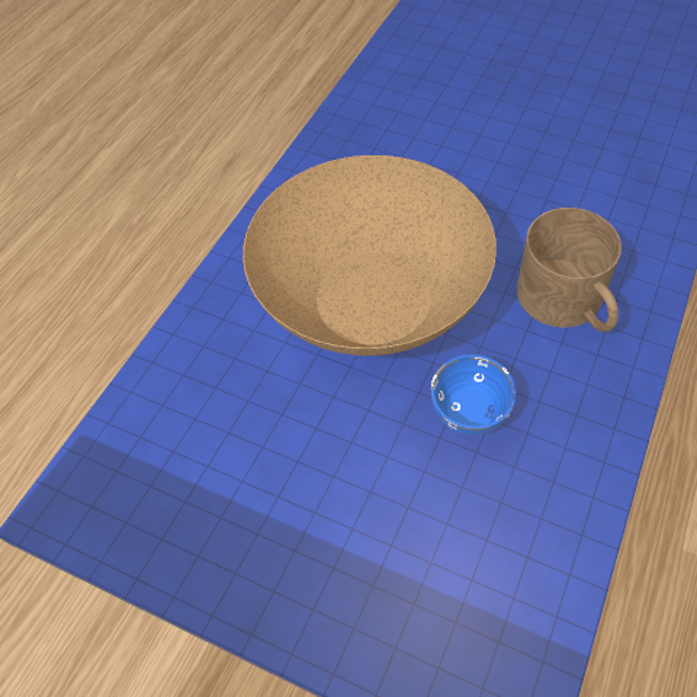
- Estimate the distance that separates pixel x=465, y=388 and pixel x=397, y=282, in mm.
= 156
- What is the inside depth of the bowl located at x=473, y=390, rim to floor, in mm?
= 38
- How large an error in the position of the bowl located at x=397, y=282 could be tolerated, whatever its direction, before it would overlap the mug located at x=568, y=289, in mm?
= 35
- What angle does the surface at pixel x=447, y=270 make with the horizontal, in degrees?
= 48
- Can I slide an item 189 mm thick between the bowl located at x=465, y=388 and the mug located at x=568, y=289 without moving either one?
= No
